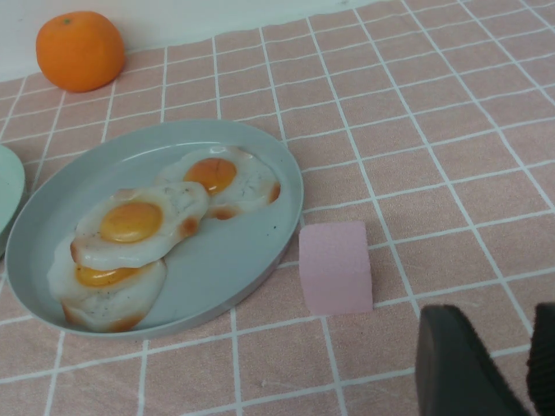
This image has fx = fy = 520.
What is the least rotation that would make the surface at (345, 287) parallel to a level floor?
Approx. 90 degrees.

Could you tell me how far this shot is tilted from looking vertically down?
Approx. 47 degrees.

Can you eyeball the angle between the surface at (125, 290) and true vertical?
Approx. 88 degrees.

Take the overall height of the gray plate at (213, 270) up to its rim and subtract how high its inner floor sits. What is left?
Approx. 16 millimeters.

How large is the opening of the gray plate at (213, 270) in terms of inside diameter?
Approx. 173 millimeters.

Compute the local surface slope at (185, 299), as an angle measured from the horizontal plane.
Approx. 1 degree.

